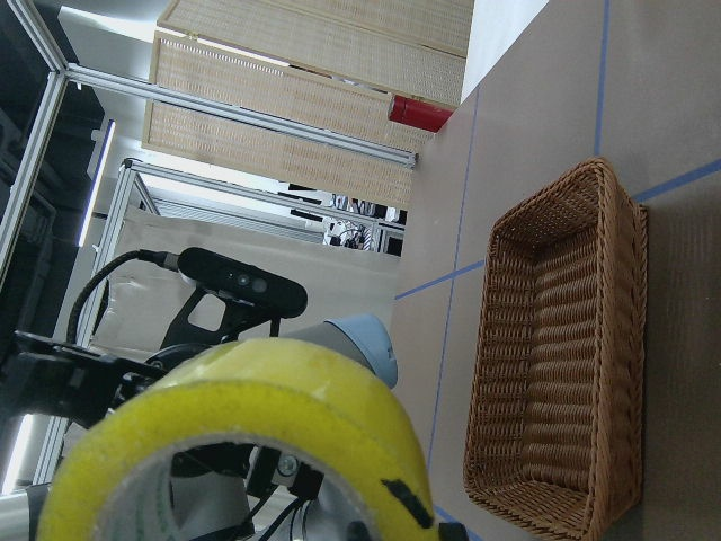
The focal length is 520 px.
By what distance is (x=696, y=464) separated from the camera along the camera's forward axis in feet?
1.293

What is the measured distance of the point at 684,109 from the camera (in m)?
0.481

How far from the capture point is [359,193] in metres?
1.945

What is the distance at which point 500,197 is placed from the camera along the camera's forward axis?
83.9 centimetres

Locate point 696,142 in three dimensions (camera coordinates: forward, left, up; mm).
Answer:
(458, -297, 112)

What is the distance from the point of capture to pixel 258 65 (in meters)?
1.749

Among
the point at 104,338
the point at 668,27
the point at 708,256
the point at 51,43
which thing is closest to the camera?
the point at 708,256

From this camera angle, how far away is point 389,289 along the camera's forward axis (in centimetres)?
194.2

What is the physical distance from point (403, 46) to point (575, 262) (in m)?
1.707

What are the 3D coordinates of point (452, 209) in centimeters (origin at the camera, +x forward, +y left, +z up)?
(106.1, -18.7, 12.2)

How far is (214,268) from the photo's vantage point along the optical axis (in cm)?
33.6

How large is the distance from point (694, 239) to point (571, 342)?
166 millimetres

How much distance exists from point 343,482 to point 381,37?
84.62 inches

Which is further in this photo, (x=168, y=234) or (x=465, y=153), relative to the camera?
(x=168, y=234)

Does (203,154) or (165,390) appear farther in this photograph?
(203,154)

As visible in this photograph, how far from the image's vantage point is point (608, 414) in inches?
16.14

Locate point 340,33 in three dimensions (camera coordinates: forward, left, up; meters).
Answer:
(1.980, 0.076, 0.897)

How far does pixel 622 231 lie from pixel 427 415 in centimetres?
59.2

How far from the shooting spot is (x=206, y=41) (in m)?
1.743

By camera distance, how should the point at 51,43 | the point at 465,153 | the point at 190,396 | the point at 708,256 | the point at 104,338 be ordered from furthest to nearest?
the point at 104,338 > the point at 51,43 > the point at 465,153 > the point at 708,256 > the point at 190,396

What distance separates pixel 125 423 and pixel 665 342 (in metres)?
0.459

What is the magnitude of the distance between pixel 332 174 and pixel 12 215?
103.7 cm

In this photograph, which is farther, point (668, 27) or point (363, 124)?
point (363, 124)
